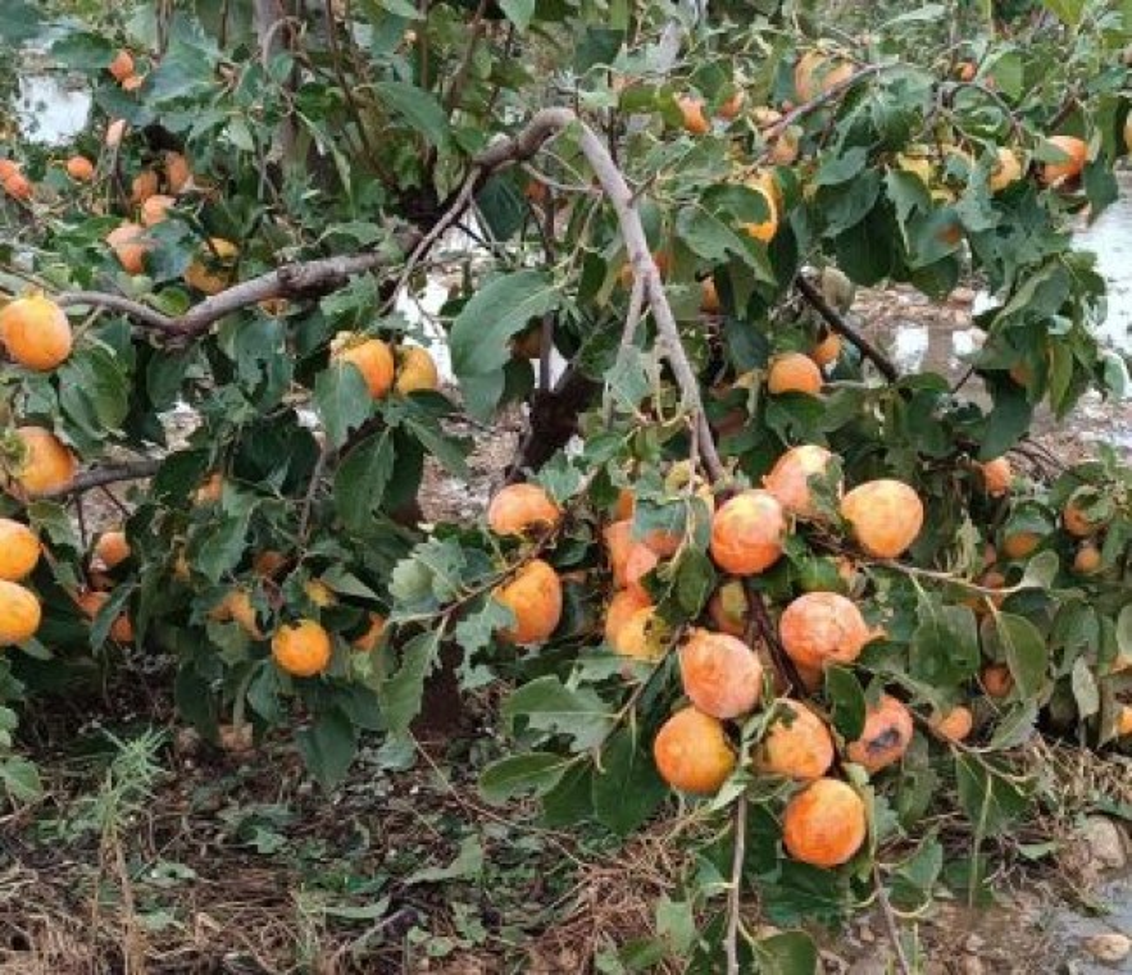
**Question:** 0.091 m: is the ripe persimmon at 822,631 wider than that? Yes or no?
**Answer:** No

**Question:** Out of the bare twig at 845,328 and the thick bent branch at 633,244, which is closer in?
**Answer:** The thick bent branch

